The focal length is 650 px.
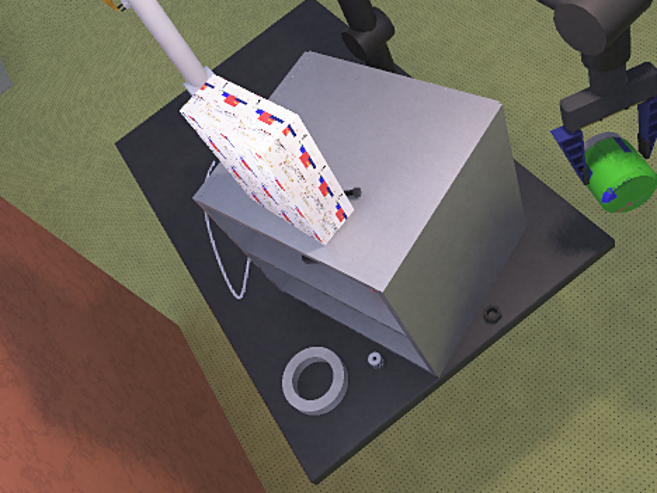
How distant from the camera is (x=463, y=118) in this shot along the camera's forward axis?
889mm

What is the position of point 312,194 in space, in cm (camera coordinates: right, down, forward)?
(-2.0, -6.4, 79.7)

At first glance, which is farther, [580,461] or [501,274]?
[580,461]

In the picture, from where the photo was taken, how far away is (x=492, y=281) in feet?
3.644

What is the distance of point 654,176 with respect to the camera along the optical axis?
34.72 inches

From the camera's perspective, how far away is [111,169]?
282.1 centimetres

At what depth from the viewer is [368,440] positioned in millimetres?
1082

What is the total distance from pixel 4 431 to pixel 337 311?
1.841 ft

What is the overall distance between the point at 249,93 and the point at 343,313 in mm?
532

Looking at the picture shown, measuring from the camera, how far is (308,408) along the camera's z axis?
43.44 inches

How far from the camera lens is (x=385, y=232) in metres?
0.845

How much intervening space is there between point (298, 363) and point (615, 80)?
67.9 centimetres

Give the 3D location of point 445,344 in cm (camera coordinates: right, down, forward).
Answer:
(18.6, 15.6, 104.5)

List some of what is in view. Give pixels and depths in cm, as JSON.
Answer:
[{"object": "box", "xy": [270, 156], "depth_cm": 71.2}, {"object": "jar", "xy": [618, 173], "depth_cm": 87.7}]

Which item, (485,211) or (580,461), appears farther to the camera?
(580,461)

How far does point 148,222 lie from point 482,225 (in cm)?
186.5

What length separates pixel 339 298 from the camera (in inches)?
39.74

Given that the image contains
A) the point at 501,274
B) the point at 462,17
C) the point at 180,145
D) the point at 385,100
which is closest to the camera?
the point at 385,100
